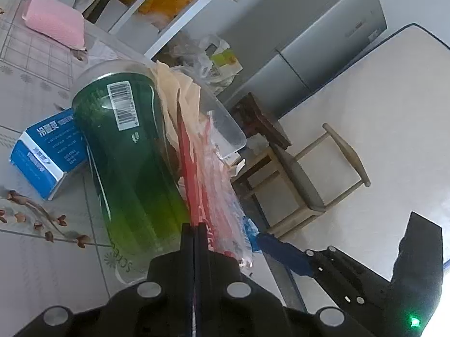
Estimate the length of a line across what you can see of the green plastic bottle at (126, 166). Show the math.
True size ≈ 5.3 cm
Opposite edges: (92, 177), (168, 155)
Size in pixels = √((168 - 92)² + (177 - 155)²) = 79 px
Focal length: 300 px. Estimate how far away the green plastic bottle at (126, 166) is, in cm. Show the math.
Distance = focal length · true size / size in pixels = 300 · 5.3 / 79 = 20.1 cm
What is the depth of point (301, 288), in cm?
152.5
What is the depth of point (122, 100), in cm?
19.3
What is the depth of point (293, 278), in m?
1.578
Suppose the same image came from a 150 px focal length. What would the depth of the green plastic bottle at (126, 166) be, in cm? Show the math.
Distance = focal length · true size / size in pixels = 150 · 5.3 / 79 = 10.1 cm
